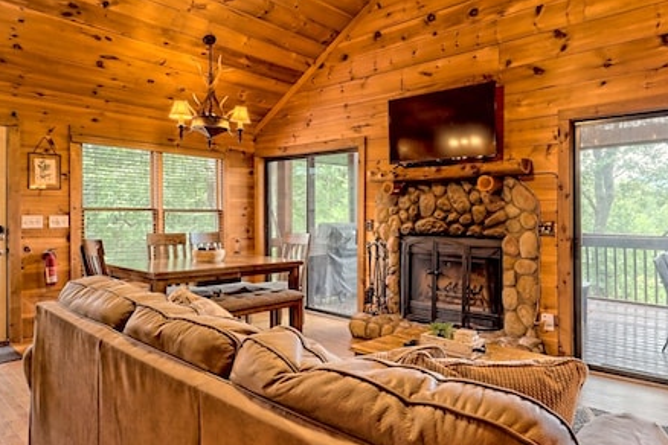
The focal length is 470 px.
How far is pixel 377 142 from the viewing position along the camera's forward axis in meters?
5.00

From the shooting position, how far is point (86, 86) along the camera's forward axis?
192 inches

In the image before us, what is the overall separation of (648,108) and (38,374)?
400cm

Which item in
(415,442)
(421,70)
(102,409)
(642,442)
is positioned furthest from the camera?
(421,70)

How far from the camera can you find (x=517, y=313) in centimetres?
383

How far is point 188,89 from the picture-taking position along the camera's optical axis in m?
5.37

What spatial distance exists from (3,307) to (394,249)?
148 inches

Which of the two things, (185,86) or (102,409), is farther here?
(185,86)

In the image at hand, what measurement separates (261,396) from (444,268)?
141 inches

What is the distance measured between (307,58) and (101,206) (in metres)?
2.83

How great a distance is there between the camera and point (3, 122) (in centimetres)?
460

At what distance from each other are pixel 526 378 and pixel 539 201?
10.2 ft

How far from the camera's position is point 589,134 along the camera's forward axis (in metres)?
3.63

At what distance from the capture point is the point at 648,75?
325 cm

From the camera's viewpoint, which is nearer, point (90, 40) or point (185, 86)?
point (90, 40)

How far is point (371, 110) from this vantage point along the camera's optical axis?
5068mm

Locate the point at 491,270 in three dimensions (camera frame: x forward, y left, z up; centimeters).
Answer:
(410, -141, -42)

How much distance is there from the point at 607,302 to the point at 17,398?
444cm

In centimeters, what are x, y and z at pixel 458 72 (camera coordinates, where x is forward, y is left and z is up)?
(435, -119, 143)

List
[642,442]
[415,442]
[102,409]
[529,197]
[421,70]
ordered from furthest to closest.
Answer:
[421,70]
[529,197]
[102,409]
[642,442]
[415,442]

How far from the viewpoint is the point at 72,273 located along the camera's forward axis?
16.6 feet

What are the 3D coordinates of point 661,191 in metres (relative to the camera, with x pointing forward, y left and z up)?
(3.32, -2.42, 0.23)

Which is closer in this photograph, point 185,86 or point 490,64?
point 490,64
